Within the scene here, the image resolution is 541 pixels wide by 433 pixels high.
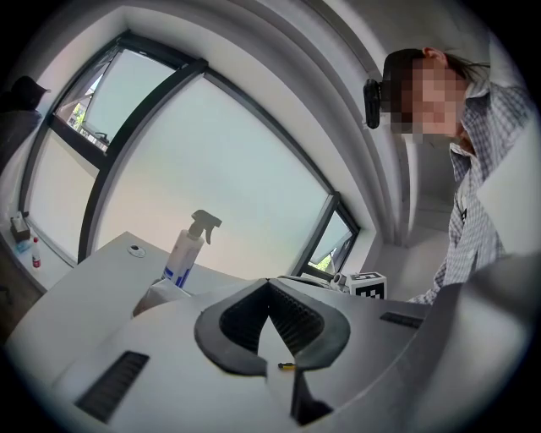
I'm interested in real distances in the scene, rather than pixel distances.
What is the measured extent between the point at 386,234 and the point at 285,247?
2.061 meters

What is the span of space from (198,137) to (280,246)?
3.478 ft

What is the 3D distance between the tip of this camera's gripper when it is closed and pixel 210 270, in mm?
547

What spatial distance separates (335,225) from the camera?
5.425ft

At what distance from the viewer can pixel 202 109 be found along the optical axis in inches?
24.37

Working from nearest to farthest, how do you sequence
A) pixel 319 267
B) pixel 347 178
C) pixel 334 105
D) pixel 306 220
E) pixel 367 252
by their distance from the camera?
1. pixel 334 105
2. pixel 347 178
3. pixel 306 220
4. pixel 367 252
5. pixel 319 267

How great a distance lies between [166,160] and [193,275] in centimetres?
66.5

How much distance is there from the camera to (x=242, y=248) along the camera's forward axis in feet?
3.180

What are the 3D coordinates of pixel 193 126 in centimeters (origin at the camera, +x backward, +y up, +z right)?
(-62.3, 55.9, -47.3)

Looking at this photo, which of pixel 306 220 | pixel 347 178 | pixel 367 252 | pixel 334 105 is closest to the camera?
pixel 334 105

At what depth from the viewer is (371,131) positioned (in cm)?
64.6

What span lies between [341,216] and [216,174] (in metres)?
1.476

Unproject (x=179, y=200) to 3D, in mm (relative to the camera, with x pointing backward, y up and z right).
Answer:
(-685, 96, -550)

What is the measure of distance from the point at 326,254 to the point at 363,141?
1.599m

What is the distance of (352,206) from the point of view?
4.374ft

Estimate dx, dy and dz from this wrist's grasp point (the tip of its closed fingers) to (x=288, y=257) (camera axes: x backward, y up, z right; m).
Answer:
(-1.126, -0.357, 0.183)

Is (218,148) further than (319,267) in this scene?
No

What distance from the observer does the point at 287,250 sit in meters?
1.210

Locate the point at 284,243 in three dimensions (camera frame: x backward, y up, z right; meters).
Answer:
(-1.170, -0.256, 0.138)

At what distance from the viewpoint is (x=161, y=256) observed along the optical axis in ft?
1.225

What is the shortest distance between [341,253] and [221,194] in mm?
1838

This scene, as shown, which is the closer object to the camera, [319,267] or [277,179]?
[277,179]

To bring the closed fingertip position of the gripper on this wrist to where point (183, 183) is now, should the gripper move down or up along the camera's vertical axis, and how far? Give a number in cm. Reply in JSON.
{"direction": "up", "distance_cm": 25.7}

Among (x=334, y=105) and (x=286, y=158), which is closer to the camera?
(x=334, y=105)

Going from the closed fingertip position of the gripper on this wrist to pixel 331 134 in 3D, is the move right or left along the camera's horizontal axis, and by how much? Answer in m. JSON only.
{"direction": "right", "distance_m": 0.409}

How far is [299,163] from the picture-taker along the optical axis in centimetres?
107.5

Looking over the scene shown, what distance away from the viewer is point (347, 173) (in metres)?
0.920
